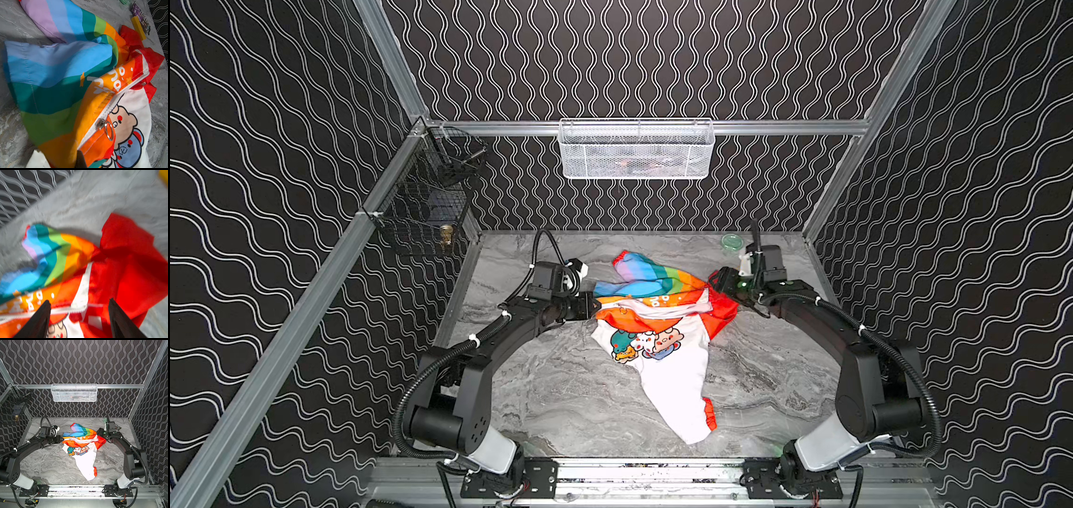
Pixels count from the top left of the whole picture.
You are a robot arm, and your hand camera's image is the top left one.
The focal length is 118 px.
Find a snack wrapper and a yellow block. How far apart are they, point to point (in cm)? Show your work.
Snack wrapper: pixel (142, 17), depth ≈ 48.2 cm
Yellow block: pixel (138, 27), depth ≈ 45.2 cm
Difference in the image plane ≈ 6.1 cm
Depth difference = 48.2 − 45.2 = 3.0 cm
Straight-line distance = √(difference in the image plane² + depth difference²) = √(6.1² + 3.0²) = 6.8 cm
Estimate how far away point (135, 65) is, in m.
0.275
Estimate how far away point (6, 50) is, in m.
0.165
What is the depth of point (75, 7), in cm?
24.7
